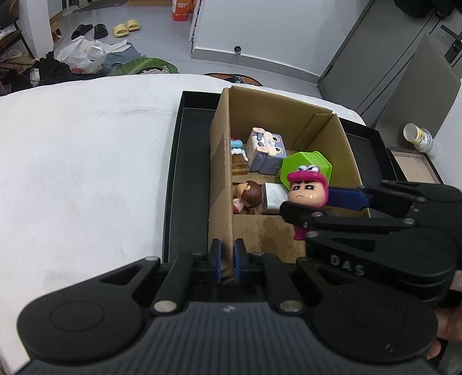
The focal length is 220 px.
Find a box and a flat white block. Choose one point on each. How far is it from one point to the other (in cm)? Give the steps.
Box: at (220, 172), depth ≈ 19.3 cm
Flat white block: at (273, 198), depth ≈ 26.4 cm
Offset in the image plane ≈ 6.6 cm
Depth offset = 26.4 - 19.3 = 7.1 cm
Total distance = √(offset in the image plane² + depth offset²) = √(6.6² + 7.1²) = 9.7 cm
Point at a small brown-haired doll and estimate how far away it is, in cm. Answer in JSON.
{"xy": [249, 196], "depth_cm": 24.5}
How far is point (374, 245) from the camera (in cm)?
8.3
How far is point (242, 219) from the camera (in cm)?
24.6
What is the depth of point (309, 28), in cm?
97.8
